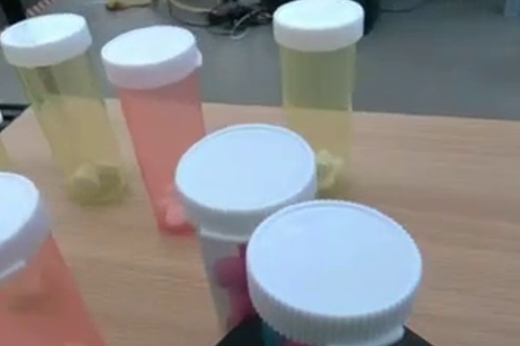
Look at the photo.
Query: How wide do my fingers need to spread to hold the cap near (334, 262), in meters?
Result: 0.028
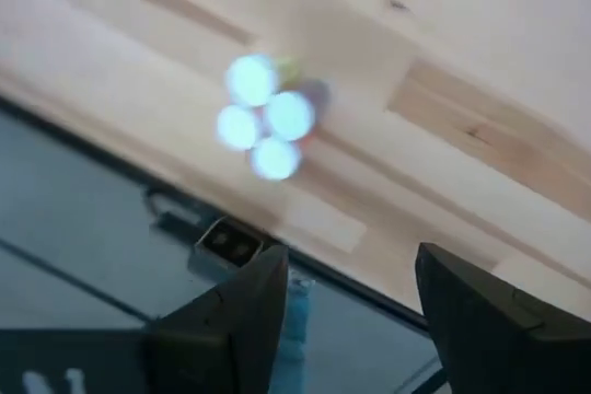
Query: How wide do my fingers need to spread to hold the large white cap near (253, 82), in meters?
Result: 0.030
